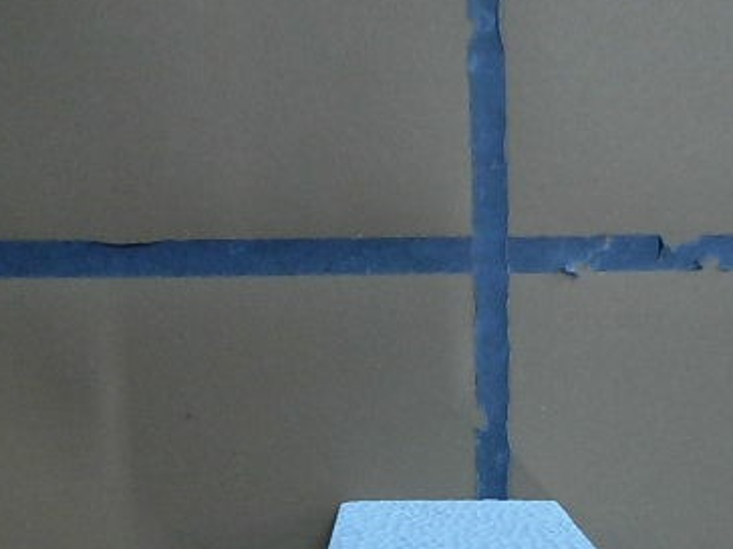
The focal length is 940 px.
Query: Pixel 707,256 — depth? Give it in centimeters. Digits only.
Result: 25.1
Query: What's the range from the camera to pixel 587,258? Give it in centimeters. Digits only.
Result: 25.2
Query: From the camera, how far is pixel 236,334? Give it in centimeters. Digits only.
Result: 25.3
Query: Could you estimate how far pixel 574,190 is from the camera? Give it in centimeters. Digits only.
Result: 25.2
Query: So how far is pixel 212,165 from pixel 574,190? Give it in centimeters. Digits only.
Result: 9.6
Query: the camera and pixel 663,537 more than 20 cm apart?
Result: Yes
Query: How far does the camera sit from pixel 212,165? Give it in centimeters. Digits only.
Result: 25.4
